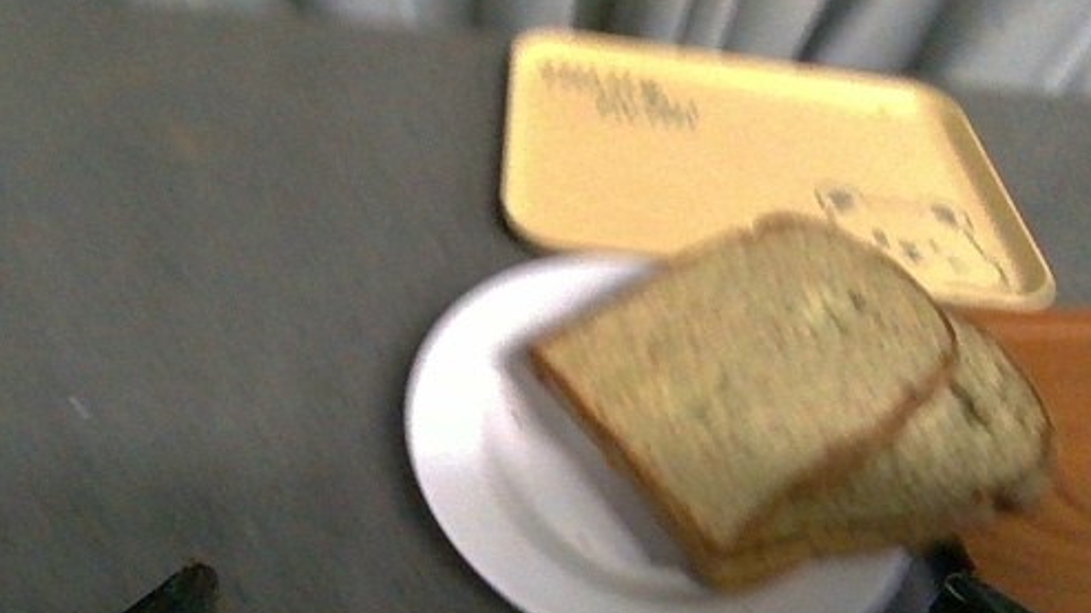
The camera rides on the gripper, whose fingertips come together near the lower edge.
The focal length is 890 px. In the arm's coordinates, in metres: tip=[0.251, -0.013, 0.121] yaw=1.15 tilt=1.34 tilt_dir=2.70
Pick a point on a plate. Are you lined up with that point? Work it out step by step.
Plate: at (563, 536)
Spot straight below the gripper: below the image
Error right in the image ~ 0.041 m
Error up in the image ~ 0.154 m
Image right, in the arm's axes = (cos(yaw), sin(yaw)) = (cos(1.15), sin(1.15)) = (0.408, 0.913)
Image up, in the arm's axes = (-sin(yaw), cos(yaw)) = (-0.913, 0.408)
Move = error right * image right + error up * image up = 0.041 * (0.408, 0.913) + 0.154 * (-0.913, 0.408) = (-0.124, 0.100) m
Goal = tip + move = (0.251, -0.013) + (-0.124, 0.100) = (0.127, 0.087) m
Length of the move = sqrt((-0.124)**2 + 0.100**2) = 0.159 m
Lined up (within 0.02 m)? 0.159 >= 0.02, so no
